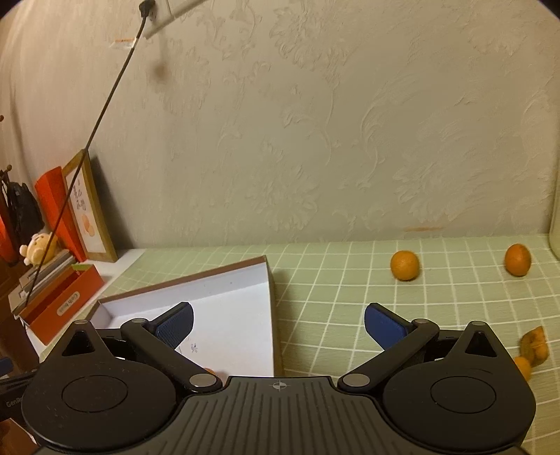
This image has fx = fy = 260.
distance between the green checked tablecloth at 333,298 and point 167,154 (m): 0.44
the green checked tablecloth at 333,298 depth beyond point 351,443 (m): 0.29
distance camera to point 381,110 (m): 0.32
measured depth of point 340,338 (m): 0.27
